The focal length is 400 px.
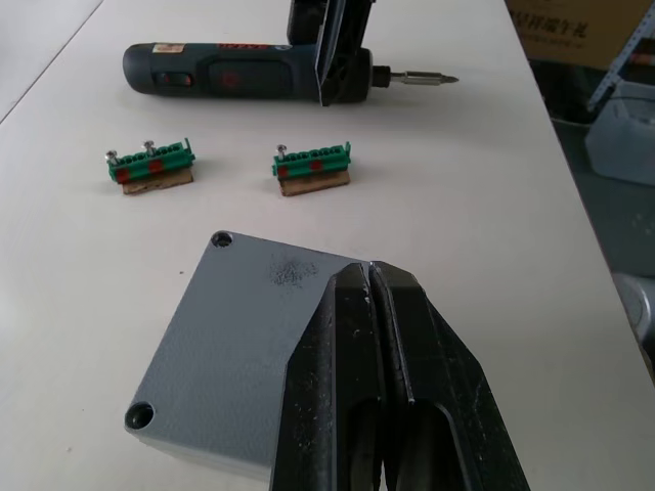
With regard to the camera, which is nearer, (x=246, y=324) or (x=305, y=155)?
(x=246, y=324)

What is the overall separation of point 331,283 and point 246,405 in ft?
0.215

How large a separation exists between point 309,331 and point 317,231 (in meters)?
0.165

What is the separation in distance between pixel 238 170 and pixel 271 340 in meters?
0.151

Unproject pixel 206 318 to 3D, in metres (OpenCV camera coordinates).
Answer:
(-0.042, 0.026, 0.139)

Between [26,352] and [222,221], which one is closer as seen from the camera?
[26,352]

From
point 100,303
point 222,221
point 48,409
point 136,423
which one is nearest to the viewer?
point 136,423

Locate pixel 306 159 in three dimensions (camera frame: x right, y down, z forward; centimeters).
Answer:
(-1.3, -5.1, 24.1)

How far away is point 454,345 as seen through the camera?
0.218 ft

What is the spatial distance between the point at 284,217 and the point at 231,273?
0.093 m

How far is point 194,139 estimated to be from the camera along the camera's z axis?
0.273 m

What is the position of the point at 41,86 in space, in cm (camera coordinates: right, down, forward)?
(-21.6, -11.9, 30.0)

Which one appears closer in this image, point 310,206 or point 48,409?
point 48,409

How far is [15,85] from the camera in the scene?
0.300 m

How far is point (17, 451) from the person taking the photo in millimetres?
162

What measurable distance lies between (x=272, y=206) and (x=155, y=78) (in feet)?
0.428

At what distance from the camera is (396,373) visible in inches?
2.44

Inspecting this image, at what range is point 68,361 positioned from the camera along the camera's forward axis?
0.184 meters

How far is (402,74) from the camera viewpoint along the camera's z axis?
299 mm

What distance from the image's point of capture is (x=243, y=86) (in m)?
0.280

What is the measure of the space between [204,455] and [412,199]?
0.183 meters

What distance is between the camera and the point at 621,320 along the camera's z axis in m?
0.210

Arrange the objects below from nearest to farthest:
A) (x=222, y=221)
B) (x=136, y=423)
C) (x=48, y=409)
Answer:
(x=136, y=423) < (x=48, y=409) < (x=222, y=221)
